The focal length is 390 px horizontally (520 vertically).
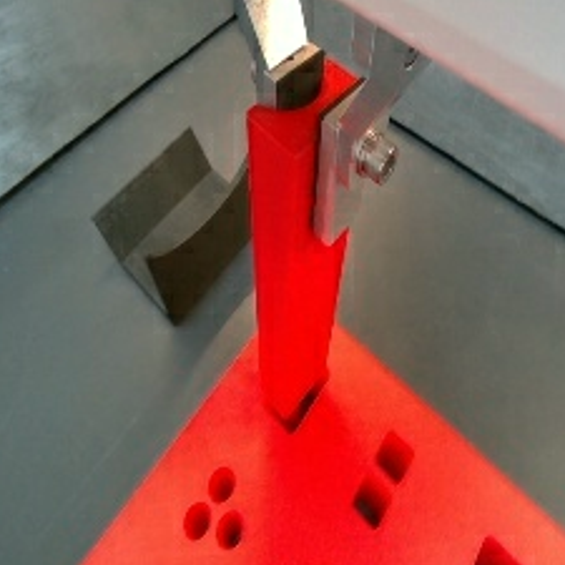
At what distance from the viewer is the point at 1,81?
0.40 metres

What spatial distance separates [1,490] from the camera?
29.0 cm

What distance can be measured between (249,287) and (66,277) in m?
0.17

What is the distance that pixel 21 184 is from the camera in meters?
0.43

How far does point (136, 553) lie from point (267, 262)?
0.16 meters

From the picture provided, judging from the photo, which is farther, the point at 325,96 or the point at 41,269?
the point at 41,269

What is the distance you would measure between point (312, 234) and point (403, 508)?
147 millimetres

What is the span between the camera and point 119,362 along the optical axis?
1.084ft

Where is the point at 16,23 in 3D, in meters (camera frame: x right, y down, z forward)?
(-0.276, -0.201, 0.404)

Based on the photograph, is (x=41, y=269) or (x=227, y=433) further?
(x=41, y=269)

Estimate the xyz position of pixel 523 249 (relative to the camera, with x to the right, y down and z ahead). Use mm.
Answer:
(223, -23, 359)

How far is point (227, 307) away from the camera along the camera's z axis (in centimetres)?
34.9

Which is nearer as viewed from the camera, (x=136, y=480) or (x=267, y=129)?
(x=267, y=129)

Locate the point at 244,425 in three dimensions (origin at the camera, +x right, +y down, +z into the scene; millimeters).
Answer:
(-24, 69, 253)

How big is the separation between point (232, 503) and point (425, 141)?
13.46 inches

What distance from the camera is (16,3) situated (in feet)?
1.31

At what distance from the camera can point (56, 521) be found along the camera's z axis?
280 mm

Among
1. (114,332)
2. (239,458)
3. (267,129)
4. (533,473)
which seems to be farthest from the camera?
(114,332)

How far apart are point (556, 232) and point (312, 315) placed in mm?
305

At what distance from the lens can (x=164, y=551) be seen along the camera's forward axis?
0.22 meters

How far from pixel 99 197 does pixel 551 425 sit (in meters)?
0.44

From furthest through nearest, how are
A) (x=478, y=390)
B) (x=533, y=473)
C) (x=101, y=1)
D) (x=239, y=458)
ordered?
(x=101, y=1) > (x=478, y=390) > (x=533, y=473) > (x=239, y=458)

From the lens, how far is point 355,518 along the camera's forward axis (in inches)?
8.89
